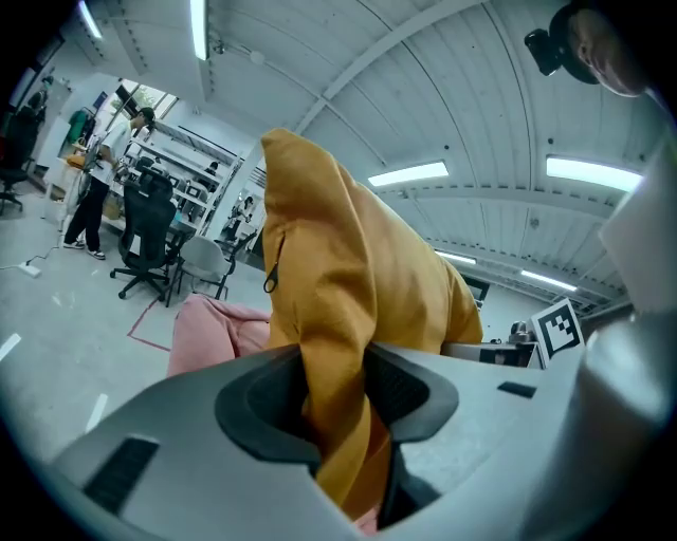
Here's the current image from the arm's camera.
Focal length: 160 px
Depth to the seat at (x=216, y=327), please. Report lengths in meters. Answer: 0.25
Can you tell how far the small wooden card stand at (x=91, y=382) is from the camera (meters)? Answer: Can't see any small wooden card stand
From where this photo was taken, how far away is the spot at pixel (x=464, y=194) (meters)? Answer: 1.78
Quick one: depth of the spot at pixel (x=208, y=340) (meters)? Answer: 0.22
